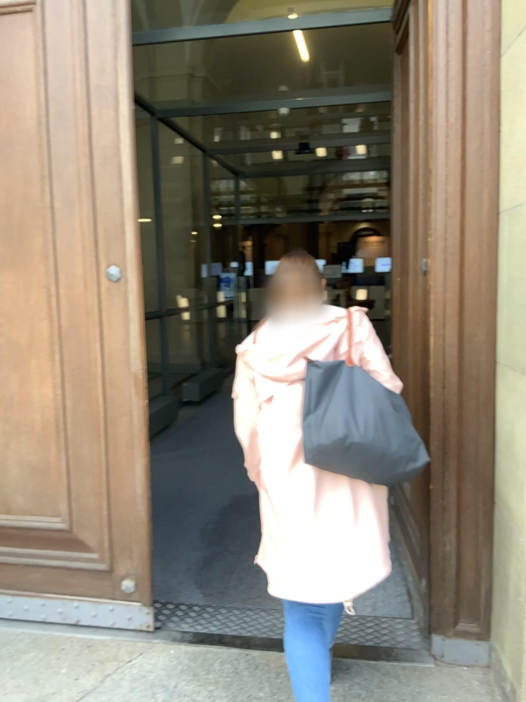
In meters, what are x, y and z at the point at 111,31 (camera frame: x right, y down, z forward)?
(-0.56, -1.19, 2.30)

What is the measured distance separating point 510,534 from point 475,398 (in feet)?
1.57

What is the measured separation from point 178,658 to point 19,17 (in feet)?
8.30

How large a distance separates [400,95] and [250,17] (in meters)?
2.08

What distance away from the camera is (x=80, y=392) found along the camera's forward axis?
250 centimetres

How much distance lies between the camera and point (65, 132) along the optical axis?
7.84 feet

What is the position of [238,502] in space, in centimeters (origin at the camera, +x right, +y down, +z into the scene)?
(-16, 101, 415)

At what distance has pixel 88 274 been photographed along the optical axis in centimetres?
244

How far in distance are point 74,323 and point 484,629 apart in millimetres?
1936

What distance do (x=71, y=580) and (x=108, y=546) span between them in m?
0.23

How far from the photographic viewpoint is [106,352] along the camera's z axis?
2457 mm

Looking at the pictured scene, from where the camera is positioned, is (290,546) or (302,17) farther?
(302,17)

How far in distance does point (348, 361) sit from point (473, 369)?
58 cm

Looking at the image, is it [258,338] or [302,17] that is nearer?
[258,338]

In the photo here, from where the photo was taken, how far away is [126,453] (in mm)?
2491

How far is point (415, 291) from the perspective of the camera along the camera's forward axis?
93.2 inches

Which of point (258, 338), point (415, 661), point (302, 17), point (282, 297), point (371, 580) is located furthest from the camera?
point (302, 17)

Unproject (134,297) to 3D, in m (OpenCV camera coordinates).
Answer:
(-0.50, -0.21, 2.41)

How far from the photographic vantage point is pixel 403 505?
252cm

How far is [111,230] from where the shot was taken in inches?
93.9

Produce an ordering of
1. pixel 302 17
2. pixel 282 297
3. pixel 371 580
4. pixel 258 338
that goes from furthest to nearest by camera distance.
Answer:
pixel 302 17, pixel 282 297, pixel 258 338, pixel 371 580

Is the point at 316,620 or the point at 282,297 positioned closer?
the point at 316,620

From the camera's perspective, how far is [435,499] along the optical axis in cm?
229
